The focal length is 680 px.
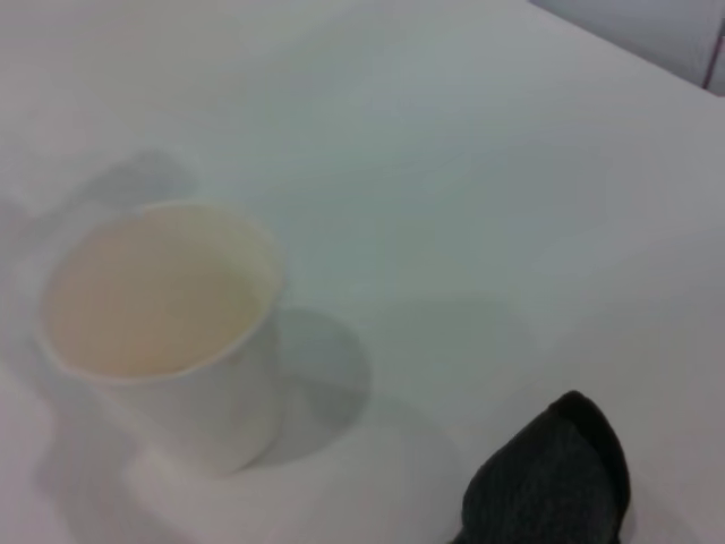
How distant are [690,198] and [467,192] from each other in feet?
0.36

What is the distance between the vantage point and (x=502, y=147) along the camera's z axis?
0.38 metres

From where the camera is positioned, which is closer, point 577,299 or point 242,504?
point 242,504

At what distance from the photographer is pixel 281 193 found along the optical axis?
1.196 feet

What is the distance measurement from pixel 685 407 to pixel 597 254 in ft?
0.27

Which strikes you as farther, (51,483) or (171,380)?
(51,483)

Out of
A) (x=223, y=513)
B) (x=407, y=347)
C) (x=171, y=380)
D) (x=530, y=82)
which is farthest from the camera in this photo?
(x=530, y=82)

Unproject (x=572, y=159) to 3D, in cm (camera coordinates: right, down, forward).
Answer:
(10.8, -6.1, 36.8)

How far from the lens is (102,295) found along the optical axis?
8.98 inches

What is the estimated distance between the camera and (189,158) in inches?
15.28

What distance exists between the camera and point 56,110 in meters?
0.43

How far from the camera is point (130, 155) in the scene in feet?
1.29

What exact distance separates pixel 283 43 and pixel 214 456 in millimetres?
307

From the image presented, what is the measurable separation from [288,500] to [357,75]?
27.3cm

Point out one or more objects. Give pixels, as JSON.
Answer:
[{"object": "paper cup", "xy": [159, 329]}]

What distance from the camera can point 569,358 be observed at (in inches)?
11.37

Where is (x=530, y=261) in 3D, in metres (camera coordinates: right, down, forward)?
(0.076, -0.006, 0.324)

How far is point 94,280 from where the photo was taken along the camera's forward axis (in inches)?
8.88
